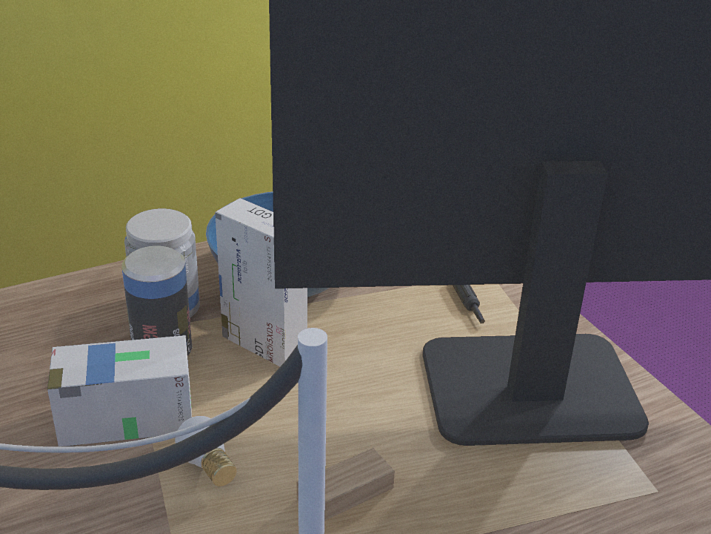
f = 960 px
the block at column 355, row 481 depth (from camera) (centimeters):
88.8
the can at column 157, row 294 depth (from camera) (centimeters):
99.6
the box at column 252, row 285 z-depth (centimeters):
102.8
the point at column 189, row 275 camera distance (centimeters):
109.4
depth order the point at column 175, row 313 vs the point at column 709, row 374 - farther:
point at column 709, row 374
